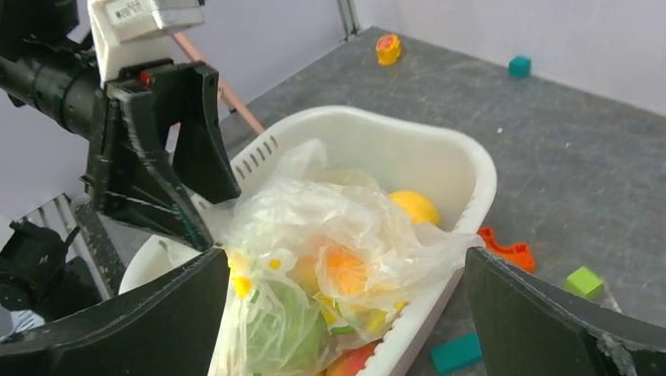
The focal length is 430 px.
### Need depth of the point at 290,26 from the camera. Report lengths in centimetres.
96.8cm

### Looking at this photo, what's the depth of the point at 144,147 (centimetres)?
27.3cm

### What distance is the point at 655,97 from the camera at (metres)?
0.582m

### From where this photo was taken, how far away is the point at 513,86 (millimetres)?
710mm

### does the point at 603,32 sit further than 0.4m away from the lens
Yes

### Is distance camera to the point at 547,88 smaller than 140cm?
Yes

